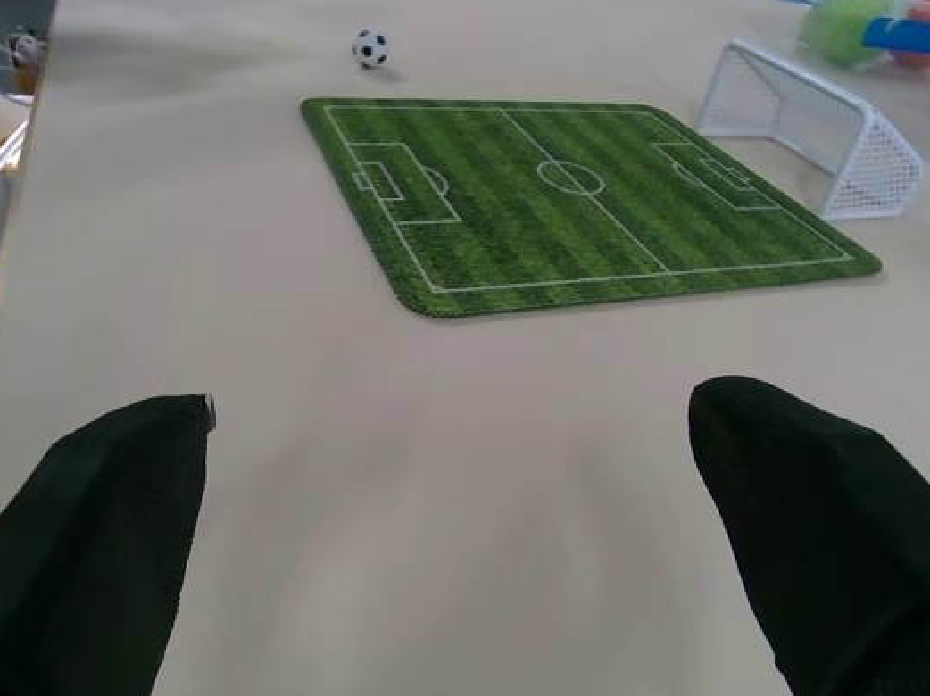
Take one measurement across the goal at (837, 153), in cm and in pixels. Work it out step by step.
Real size ≈ 12.8 cm
Edges: (715, 70), (908, 202)
Size in the image = sqrt((908 - 715)^2 + (202 - 70)^2) = 234 px
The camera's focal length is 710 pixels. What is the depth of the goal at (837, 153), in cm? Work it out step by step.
Distance from the camera = focal length * real size / size in the image = 710 * 12.8 / 234 = 38.8 cm
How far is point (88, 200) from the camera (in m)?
0.275
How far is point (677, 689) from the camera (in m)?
0.146
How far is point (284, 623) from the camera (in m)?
0.148
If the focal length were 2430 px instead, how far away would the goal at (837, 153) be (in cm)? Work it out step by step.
Distance from the camera = focal length * real size / size in the image = 2430 * 12.8 / 234 = 132.9 cm
